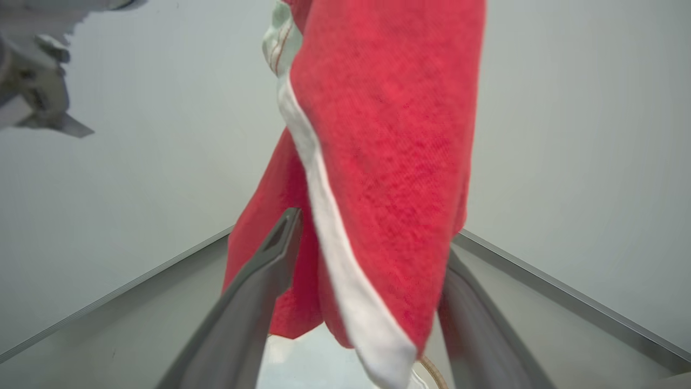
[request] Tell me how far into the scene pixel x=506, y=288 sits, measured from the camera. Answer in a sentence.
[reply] The camera sees pixel x=506, y=288 at a depth of 62.4cm.
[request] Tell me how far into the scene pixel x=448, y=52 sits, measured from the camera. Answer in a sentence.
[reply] The camera sees pixel x=448, y=52 at a depth of 6.8cm.
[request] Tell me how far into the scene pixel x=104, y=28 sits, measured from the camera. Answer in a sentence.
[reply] The camera sees pixel x=104, y=28 at a depth of 36.3cm.
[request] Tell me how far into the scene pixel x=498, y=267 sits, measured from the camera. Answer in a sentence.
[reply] The camera sees pixel x=498, y=267 at a depth of 64.8cm.
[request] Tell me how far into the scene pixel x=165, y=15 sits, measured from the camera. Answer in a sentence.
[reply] The camera sees pixel x=165, y=15 at a depth of 36.5cm.
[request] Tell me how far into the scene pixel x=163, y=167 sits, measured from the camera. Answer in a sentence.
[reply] The camera sees pixel x=163, y=167 at a depth of 46.0cm.
